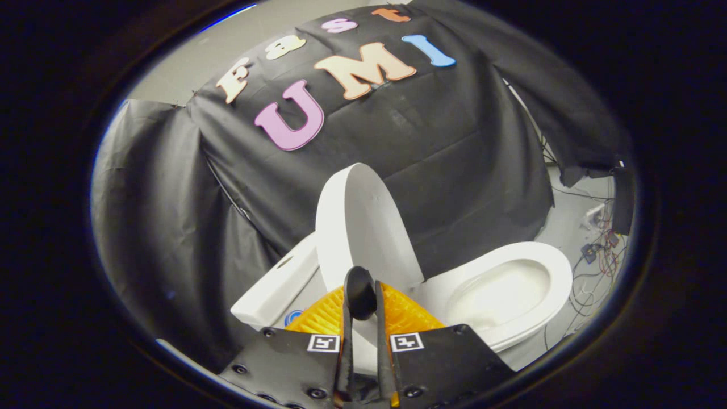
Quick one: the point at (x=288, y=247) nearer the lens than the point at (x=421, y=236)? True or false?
True
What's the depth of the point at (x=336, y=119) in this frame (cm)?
~61.5 centimeters
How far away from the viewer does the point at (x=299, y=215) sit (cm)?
~75.4 centimeters
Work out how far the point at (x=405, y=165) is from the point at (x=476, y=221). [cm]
~43.7 centimeters
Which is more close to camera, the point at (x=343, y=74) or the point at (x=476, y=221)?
The point at (x=343, y=74)
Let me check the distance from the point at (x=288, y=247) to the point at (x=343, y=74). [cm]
~78.3 centimeters
